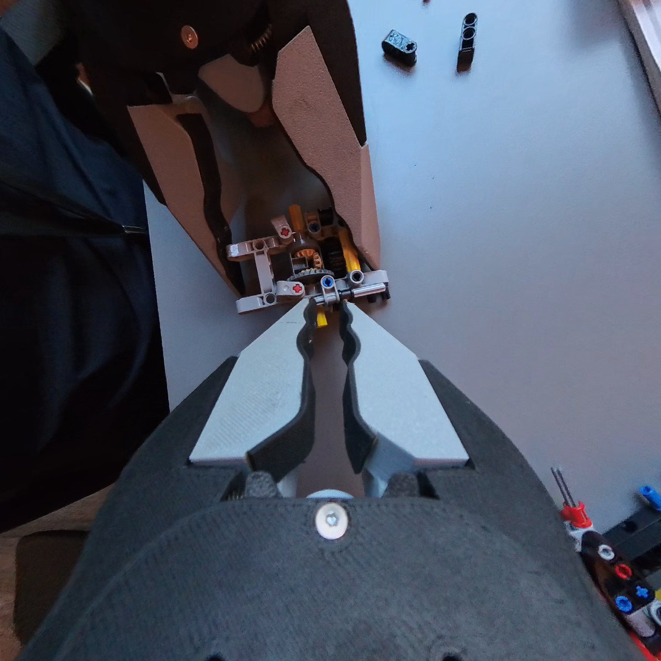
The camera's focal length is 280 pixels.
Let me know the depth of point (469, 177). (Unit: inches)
6.1 inches

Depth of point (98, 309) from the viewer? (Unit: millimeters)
215 millimeters

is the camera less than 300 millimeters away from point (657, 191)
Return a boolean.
True

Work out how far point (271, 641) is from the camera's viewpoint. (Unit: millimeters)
38 millimeters

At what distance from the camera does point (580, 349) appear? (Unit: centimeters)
13.5 centimeters

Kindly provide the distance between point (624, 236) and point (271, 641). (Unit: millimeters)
197 millimeters

